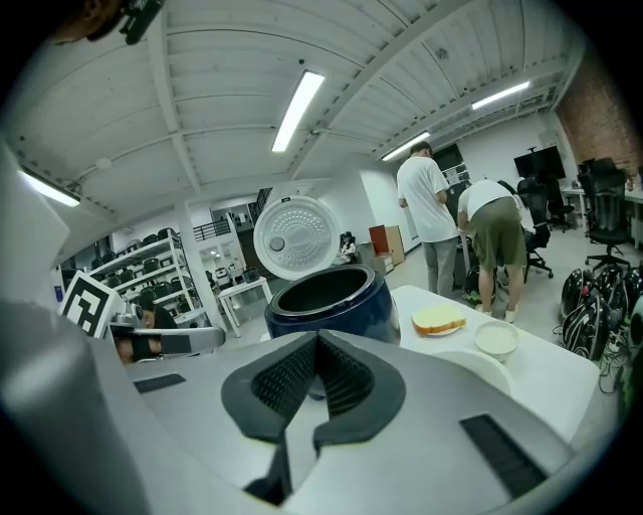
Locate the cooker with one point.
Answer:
[327,301]

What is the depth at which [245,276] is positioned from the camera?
235.4 cm

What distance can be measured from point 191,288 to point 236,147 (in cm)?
247.7

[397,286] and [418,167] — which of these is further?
[397,286]

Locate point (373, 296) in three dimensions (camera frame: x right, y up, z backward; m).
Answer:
(0.085, -0.067, -0.226)

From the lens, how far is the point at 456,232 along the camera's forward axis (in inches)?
40.19

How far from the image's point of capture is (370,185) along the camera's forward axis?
3239 mm

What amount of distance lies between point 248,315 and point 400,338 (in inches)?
121.77

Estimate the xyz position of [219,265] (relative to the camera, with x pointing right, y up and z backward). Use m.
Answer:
(-3.476, -0.385, -4.713)

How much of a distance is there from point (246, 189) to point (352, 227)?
264.6 cm

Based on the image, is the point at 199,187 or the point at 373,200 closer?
the point at 199,187

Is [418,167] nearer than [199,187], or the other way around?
[418,167]

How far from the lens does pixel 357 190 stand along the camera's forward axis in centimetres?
332.7

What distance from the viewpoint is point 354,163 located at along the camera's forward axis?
314.2 centimetres

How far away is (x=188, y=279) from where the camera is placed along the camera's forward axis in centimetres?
213.7

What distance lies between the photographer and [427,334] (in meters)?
0.31

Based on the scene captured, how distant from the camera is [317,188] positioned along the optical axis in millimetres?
4381

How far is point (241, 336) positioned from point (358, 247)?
2.83 meters
